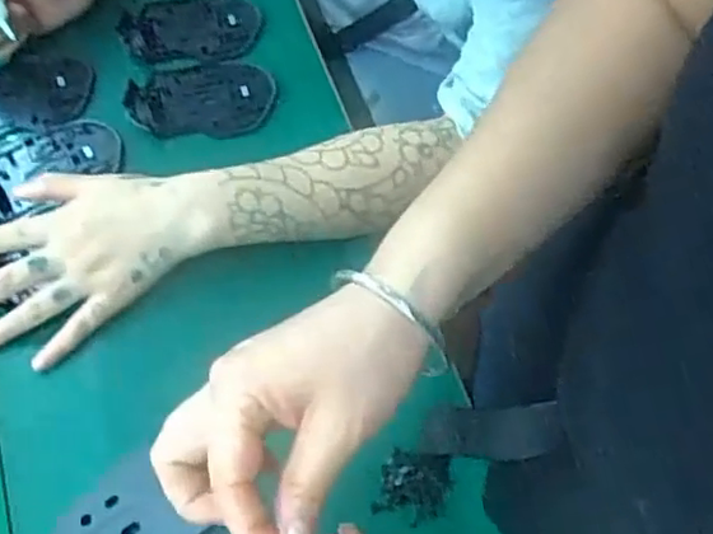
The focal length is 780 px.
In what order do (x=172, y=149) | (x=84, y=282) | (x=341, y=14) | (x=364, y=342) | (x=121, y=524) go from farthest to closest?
1. (x=341, y=14)
2. (x=172, y=149)
3. (x=84, y=282)
4. (x=121, y=524)
5. (x=364, y=342)

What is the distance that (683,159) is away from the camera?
0.28m

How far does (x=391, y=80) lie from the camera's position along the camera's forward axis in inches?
33.70

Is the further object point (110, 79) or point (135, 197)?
point (110, 79)

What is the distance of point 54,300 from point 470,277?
31.1cm

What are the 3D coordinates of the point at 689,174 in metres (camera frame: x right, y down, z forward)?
(0.116, -0.032, 0.274)

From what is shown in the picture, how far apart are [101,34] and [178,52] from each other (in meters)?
0.07

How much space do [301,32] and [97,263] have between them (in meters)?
0.28

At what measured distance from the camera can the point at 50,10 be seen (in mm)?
629

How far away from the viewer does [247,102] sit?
2.060 ft

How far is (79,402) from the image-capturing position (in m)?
0.51

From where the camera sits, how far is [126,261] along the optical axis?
52.1 cm

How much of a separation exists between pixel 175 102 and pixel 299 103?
0.329 ft

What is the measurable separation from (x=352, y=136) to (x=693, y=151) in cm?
32.1

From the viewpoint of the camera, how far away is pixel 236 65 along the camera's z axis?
65.1 cm

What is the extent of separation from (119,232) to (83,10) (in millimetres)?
235

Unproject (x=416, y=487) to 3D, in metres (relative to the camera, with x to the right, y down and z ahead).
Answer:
(0.039, 0.141, 0.498)

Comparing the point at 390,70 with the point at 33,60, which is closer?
the point at 33,60

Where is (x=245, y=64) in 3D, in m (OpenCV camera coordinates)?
(-0.093, -0.170, 0.651)

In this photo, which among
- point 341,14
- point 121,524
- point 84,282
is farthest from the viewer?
point 341,14

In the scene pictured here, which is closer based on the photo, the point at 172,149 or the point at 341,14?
the point at 172,149

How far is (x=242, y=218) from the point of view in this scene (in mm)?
532

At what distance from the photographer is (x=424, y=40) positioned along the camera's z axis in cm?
83.2
